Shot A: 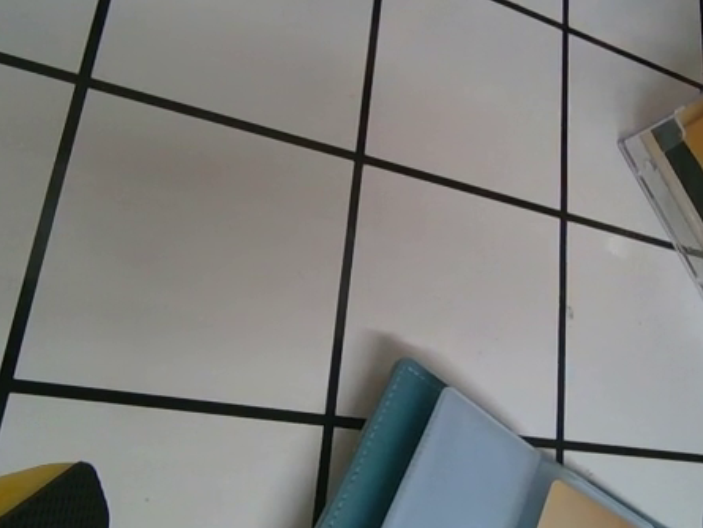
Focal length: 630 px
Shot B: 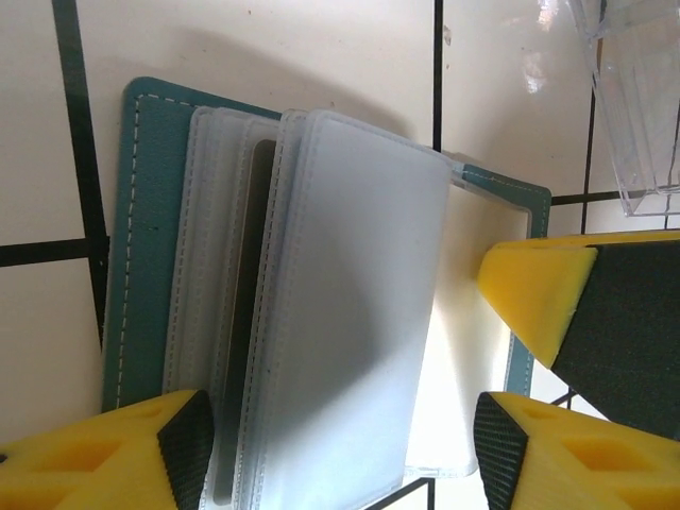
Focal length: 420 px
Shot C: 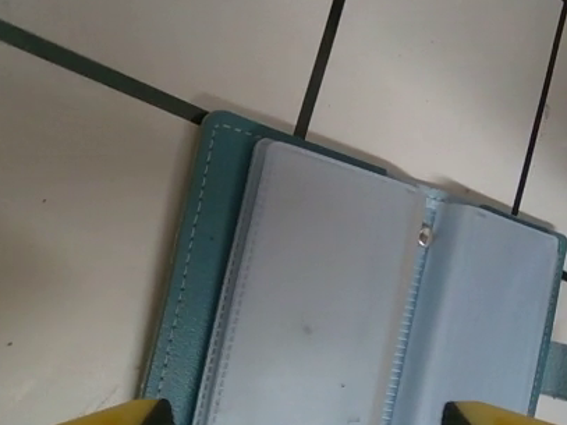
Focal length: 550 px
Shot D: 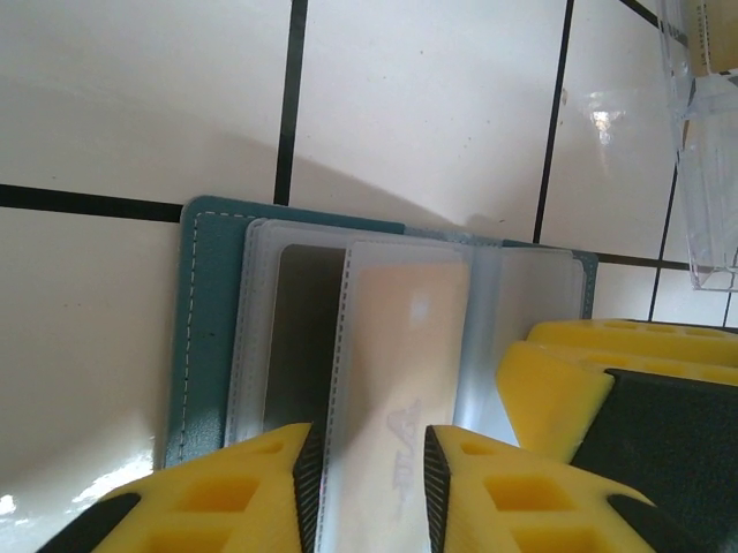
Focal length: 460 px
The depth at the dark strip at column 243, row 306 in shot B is 9.7 cm.
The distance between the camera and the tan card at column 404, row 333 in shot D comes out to 11.6 cm.
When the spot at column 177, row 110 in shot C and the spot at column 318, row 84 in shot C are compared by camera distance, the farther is the spot at column 318, row 84 in shot C.
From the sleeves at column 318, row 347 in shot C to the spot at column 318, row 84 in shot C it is 6.9 cm.
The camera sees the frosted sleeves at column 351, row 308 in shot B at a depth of 10.1 cm.
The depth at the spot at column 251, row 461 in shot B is 9.4 cm.
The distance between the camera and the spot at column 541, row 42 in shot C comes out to 20.2 cm.
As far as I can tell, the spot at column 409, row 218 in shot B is 10.8 cm from the camera.
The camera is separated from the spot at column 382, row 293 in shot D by 11.0 cm.
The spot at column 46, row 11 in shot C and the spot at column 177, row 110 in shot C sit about 3.3 cm from each other.
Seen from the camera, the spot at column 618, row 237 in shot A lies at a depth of 28.5 cm.
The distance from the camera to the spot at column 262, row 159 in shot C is 13.1 cm.
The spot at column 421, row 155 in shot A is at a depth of 25.5 cm.
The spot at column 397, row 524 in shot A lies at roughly 19.9 cm from the camera.
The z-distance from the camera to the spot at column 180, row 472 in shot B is 7.8 cm.
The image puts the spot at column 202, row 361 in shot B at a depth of 9.6 cm.
